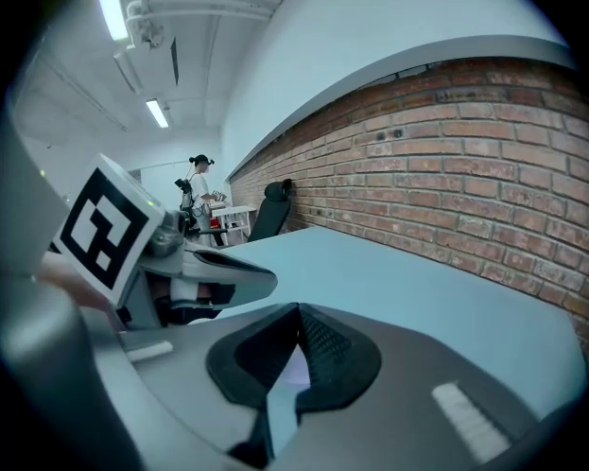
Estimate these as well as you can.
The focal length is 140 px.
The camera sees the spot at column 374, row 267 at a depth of 40.6 centimetres.
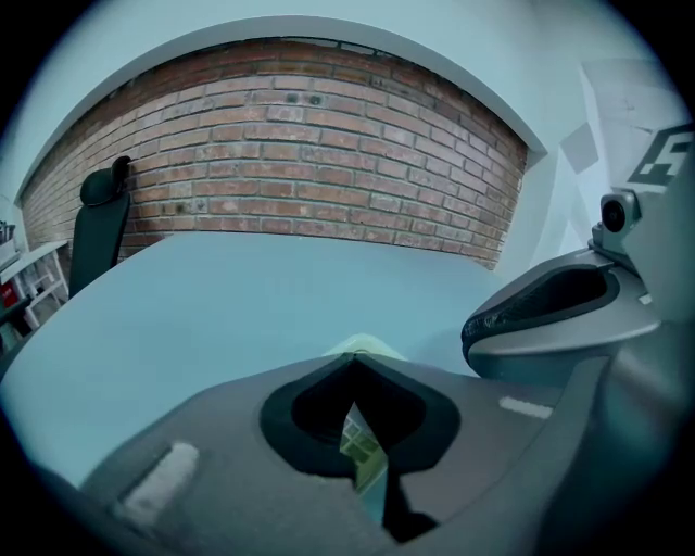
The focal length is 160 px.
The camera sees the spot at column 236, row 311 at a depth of 18.9 centimetres.
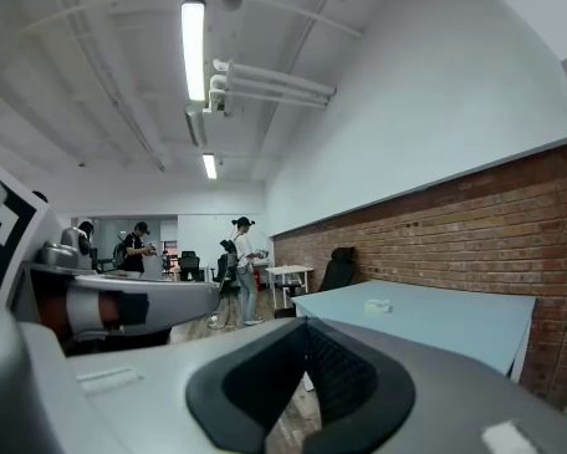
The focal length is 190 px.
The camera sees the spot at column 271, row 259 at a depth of 496.4 centimetres.
